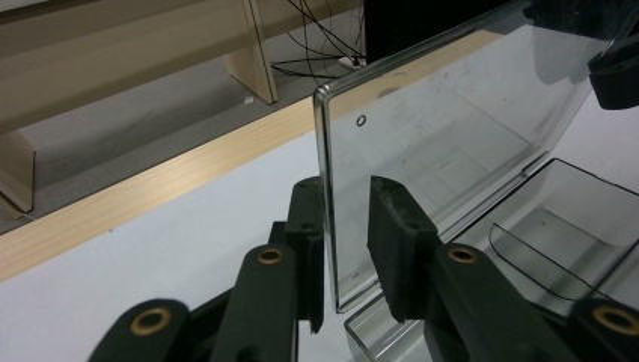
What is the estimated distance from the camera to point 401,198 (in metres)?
0.090

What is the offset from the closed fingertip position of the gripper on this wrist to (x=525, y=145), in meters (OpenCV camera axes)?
(0.123, -0.030, 0.096)

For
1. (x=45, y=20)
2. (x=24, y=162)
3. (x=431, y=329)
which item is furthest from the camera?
(x=24, y=162)

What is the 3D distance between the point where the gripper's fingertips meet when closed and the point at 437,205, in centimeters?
9.1

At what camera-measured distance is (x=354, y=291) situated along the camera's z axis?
16.5cm

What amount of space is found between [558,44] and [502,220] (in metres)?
0.124

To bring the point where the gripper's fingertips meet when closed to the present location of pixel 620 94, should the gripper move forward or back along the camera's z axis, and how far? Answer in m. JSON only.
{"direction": "forward", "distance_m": 0.043}

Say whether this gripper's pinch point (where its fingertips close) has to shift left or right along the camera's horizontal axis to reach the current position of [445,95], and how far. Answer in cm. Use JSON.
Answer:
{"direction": "right", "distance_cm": 3.3}

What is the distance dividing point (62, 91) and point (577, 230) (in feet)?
5.426

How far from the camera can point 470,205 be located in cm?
21.1

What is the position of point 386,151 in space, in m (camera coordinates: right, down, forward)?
(0.021, -0.009, 0.104)

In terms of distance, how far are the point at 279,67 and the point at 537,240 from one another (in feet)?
7.278

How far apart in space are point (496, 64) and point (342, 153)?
81 mm

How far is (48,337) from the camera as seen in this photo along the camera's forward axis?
0.220m

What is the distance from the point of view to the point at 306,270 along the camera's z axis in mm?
77

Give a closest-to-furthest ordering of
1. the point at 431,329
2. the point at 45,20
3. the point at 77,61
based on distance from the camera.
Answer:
1. the point at 431,329
2. the point at 45,20
3. the point at 77,61

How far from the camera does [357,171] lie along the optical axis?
97 millimetres

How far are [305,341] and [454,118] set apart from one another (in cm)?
15.2

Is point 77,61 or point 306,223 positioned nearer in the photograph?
point 306,223

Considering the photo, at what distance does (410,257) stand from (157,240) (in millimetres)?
252

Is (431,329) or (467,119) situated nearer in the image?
(431,329)

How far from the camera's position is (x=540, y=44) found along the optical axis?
0.473ft

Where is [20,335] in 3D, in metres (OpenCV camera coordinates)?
(-0.205, 0.106, 0.223)

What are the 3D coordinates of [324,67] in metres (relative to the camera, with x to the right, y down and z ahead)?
(0.037, -0.754, 2.158)

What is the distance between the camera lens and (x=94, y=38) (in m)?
1.266

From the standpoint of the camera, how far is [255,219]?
0.274m

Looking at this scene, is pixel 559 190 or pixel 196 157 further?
pixel 196 157
